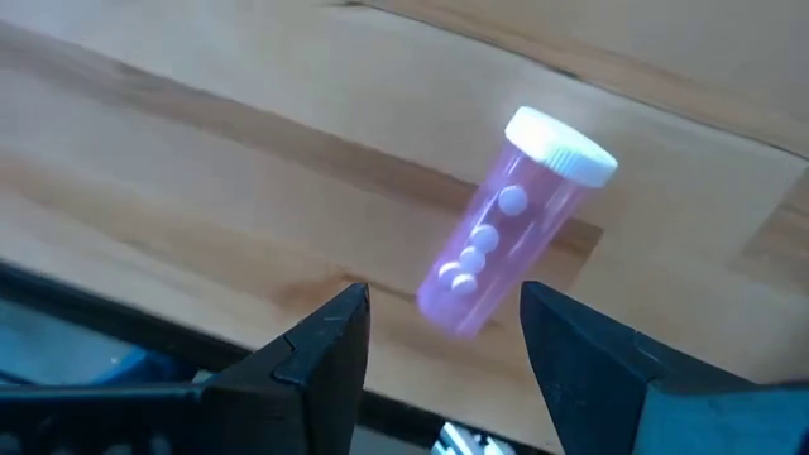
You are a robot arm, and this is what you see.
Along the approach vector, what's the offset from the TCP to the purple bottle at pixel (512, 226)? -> The along-axis distance from the fingertips to the purple bottle at pixel (512, 226) works out to 0.015 m.
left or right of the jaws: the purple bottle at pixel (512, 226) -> To reach the purple bottle at pixel (512, 226), the hand has to go right.
